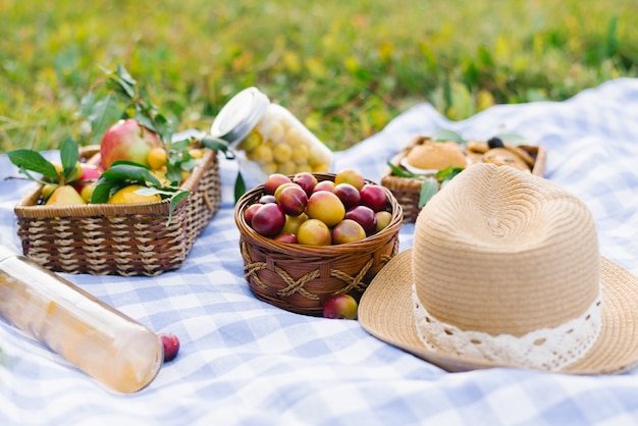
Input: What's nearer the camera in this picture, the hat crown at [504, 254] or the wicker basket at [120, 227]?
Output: The hat crown is in front.
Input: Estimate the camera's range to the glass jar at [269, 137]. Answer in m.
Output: About 1.536 m.
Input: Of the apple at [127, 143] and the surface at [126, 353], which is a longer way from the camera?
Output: The apple at [127, 143] lies farther out.
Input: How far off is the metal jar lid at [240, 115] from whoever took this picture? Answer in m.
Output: Depth: 1.519 m.
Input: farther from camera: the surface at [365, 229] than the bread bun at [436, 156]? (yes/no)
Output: No.
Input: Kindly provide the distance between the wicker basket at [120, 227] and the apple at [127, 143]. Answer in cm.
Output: That's roughly 15.5 cm.
